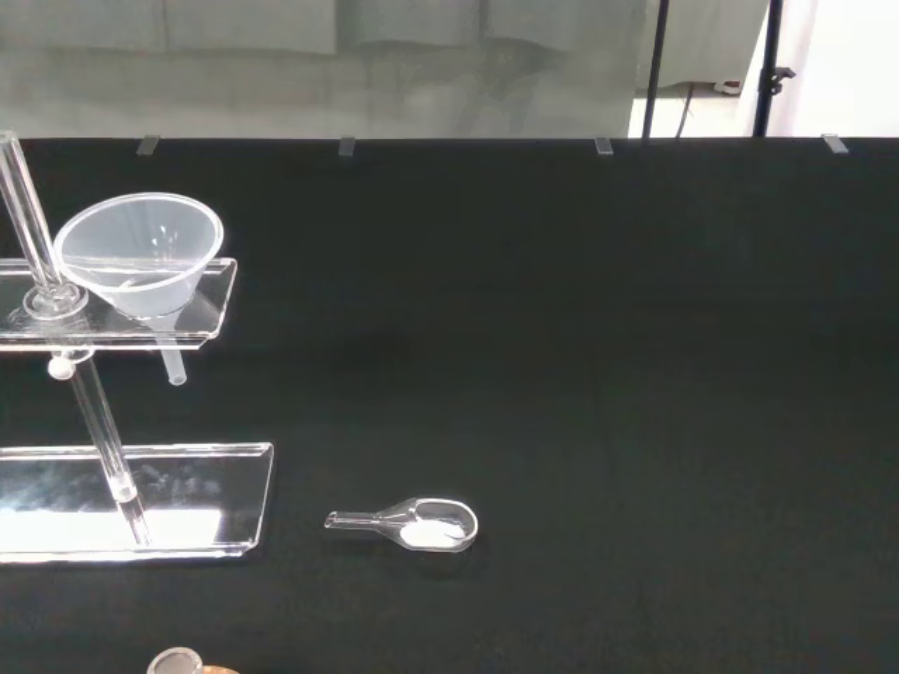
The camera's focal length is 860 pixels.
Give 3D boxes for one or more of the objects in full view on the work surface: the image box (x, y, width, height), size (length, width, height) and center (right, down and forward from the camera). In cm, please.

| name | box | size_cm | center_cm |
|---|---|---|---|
| clear plastic scoop | [324, 497, 154, 56] | [10.3, 2.9, 1.6] | [-3.3, 13.4, 60.3] |

